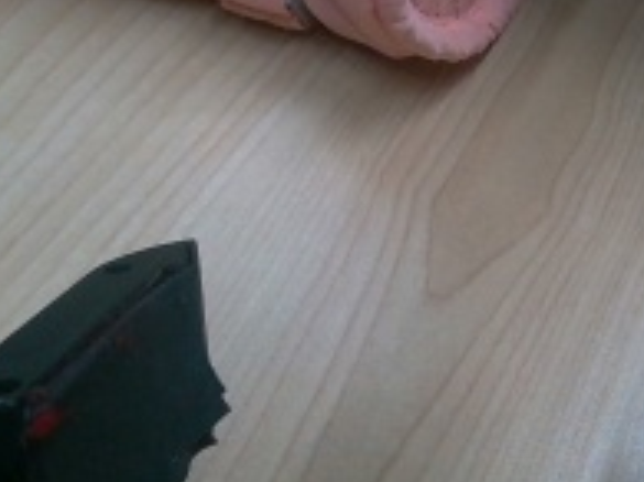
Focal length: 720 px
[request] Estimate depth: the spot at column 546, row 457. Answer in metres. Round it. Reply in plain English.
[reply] The spot at column 546, row 457 is at a depth of 0.12 meters.
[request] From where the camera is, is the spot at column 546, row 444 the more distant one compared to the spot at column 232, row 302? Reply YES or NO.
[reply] NO
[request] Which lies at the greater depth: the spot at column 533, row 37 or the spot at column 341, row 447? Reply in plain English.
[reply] Of the spot at column 533, row 37 and the spot at column 341, row 447, the more distant from the viewpoint is the spot at column 533, row 37.
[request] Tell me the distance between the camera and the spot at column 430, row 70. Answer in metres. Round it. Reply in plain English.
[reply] From the viewpoint of this photo, the spot at column 430, row 70 is 0.17 meters away.
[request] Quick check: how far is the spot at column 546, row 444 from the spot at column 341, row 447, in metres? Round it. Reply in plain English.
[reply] From the spot at column 546, row 444 to the spot at column 341, row 447 it is 0.03 meters.
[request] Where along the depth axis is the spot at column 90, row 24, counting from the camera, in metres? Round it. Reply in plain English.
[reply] The spot at column 90, row 24 sits 0.19 meters from the camera.
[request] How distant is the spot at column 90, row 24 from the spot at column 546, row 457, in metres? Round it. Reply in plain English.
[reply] Going straight from the spot at column 546, row 457 to the spot at column 90, row 24 covers 0.15 meters.
